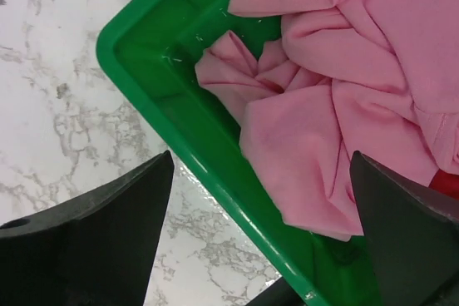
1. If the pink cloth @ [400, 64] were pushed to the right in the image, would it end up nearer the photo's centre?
no
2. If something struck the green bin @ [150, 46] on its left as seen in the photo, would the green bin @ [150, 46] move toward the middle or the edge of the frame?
the middle
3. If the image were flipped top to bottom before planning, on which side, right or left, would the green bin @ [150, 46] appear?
left
